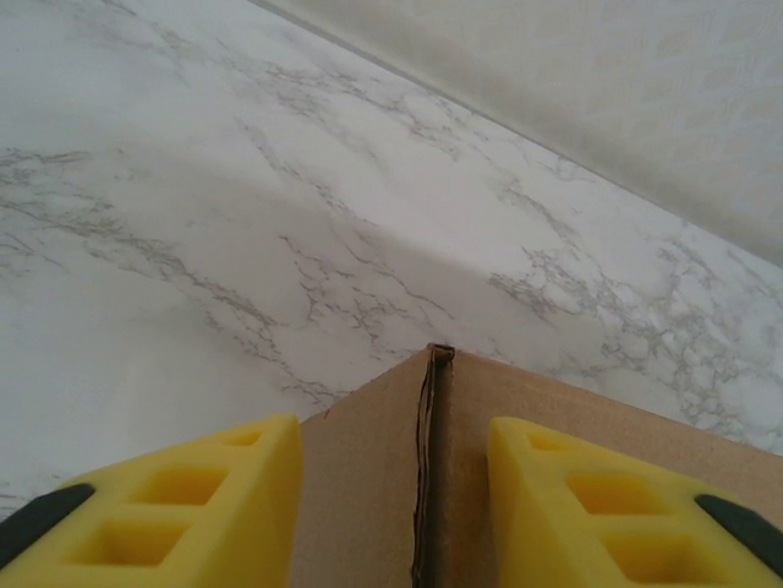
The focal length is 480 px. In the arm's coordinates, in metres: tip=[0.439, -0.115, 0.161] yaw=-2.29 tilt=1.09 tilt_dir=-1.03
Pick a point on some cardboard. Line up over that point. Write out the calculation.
Cardboard: at (395, 511)
Going straight down, the gripper lands at: (226, 495)
Error right in the image ≈ 0.006 m
Error up in the image ≈ -0.012 m
Image right, in the arm's axes = (cos(yaw), sin(yaw)) = (cos(-2.29), sin(-2.29)) = (-0.659, -0.752)
Image up, in the arm's axes = (-sin(yaw), cos(yaw)) = (0.752, -0.659)
Move = error right × image right + error up × image up = 0.006 × (-0.659, -0.752) + (-0.012) × (0.752, -0.659) = (-0.013, 0.003) m
Goal = tip + move = (0.439, -0.115) + (-0.013, 0.003) = (0.426, -0.112) m
Distance to move = √((-0.013)² + 0.003²) = 0.013 m
Lined up before the move (within 0.02 m)? 0.013 < 0.02, so yes
